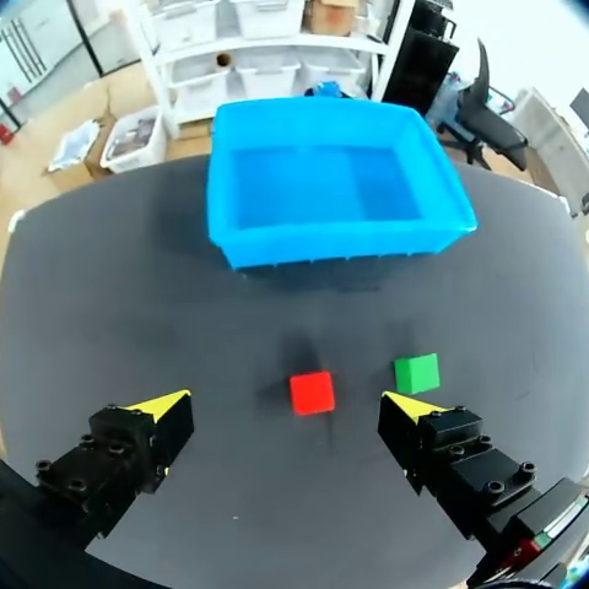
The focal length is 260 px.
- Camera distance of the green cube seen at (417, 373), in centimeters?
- 19.1 cm
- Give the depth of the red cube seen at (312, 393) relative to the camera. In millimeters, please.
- 186 mm
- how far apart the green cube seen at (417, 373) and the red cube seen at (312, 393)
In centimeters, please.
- 9.1 cm
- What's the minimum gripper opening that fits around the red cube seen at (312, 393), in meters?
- 0.032 m
